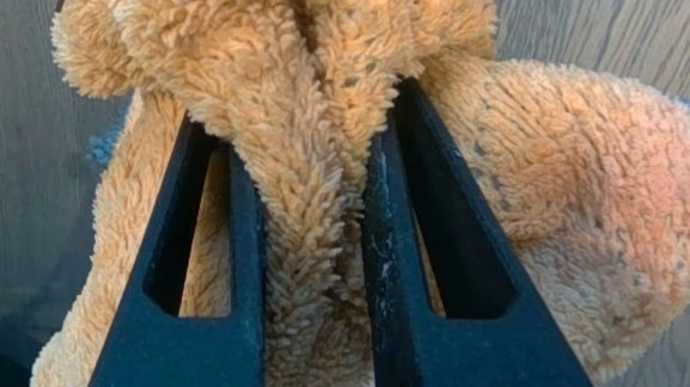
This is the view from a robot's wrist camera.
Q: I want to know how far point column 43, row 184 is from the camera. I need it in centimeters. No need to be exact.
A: 48 cm
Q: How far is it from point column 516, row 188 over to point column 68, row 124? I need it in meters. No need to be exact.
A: 0.39 m
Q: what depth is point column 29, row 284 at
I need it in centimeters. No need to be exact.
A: 52 cm
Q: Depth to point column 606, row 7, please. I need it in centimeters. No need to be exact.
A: 46 cm
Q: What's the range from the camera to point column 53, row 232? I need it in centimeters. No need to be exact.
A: 50 cm
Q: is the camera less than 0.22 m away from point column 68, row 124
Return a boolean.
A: False
